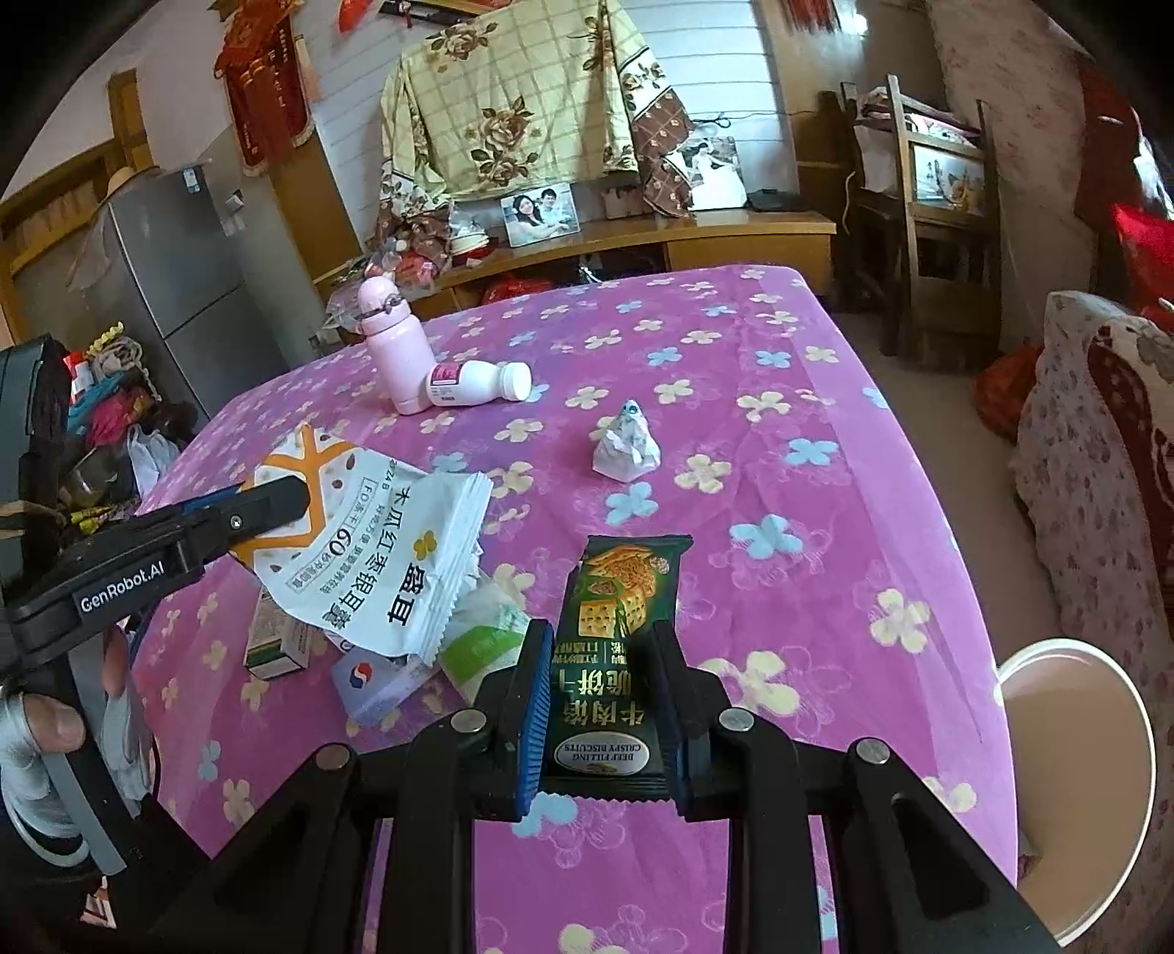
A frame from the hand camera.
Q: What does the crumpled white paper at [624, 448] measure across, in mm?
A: 48 mm.
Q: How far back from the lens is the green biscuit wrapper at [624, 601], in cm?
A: 11.9 cm.
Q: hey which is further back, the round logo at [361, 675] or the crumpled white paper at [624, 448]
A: The crumpled white paper.
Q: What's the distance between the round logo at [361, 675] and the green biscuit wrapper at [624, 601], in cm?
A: 20.2 cm.
